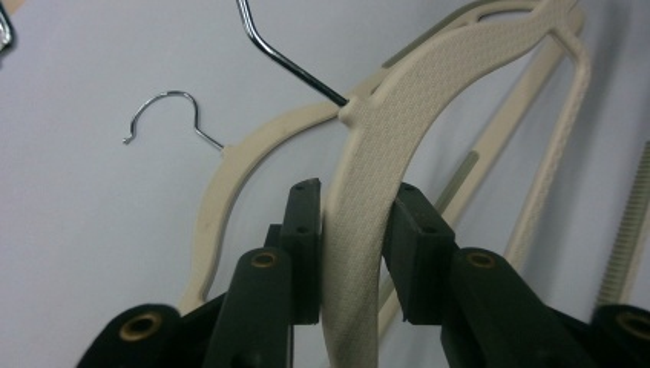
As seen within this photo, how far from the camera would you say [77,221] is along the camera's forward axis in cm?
19.9

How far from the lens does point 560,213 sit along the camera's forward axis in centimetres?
16.4

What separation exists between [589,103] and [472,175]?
0.276 feet

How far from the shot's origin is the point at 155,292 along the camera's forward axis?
17.4cm

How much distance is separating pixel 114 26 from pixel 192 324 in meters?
0.30

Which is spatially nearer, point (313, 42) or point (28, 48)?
point (313, 42)

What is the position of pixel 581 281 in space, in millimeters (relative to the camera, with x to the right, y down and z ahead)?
(118, 45, 150)

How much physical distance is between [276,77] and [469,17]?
136mm

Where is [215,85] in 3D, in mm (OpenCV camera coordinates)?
(-75, -68, 230)

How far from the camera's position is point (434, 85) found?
83 mm

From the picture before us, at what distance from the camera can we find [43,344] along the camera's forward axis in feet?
0.56

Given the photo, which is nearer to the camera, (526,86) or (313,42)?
(526,86)

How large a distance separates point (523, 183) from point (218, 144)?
0.576 feet

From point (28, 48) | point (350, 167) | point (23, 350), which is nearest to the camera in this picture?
point (350, 167)

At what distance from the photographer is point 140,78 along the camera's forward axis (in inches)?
9.56

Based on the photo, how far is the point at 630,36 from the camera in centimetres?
20.2

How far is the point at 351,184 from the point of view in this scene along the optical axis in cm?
8.3
